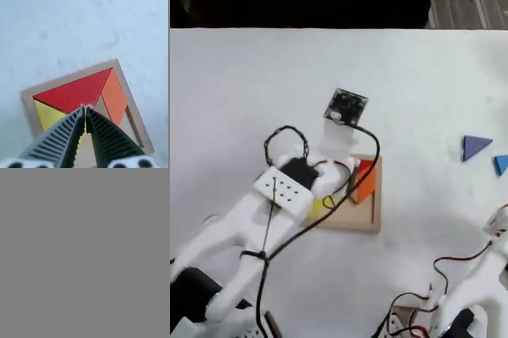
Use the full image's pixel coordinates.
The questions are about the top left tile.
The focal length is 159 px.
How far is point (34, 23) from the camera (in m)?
0.19
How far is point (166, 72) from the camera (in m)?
0.19
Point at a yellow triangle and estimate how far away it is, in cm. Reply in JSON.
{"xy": [48, 113], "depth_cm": 16.8}
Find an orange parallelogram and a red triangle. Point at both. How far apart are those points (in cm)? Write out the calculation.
Orange parallelogram: at (114, 98), depth: about 17.9 cm
Red triangle: at (74, 92), depth: about 17.4 cm
Gap across the image: about 4.6 cm
Depth gap = 17.9 - 17.4 = 0.5 cm
Total distance = sqrt(gap across the image^2 + depth gap^2) = sqrt(4.6^2 + 0.5^2) = 4.6 cm
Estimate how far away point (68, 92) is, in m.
0.17
